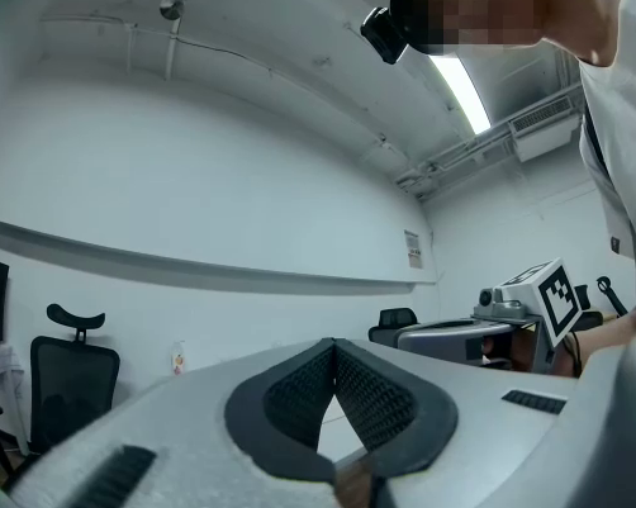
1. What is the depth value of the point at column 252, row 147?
From the look of it, the point at column 252, row 147 is 5.2ft from the camera.
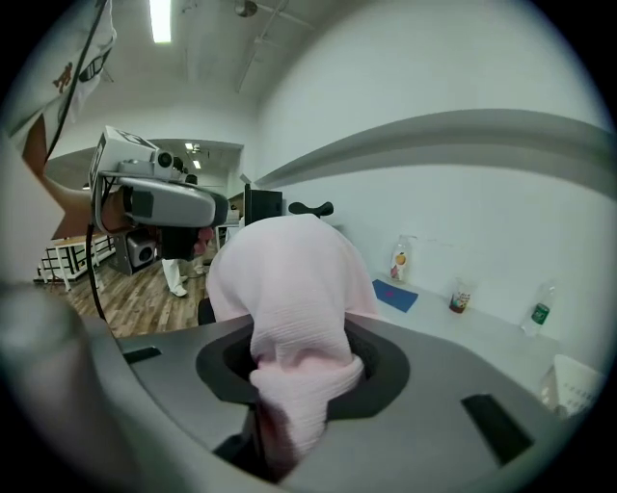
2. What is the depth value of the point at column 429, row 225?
From the look of it, the point at column 429, row 225 is 1.8ft from the camera.
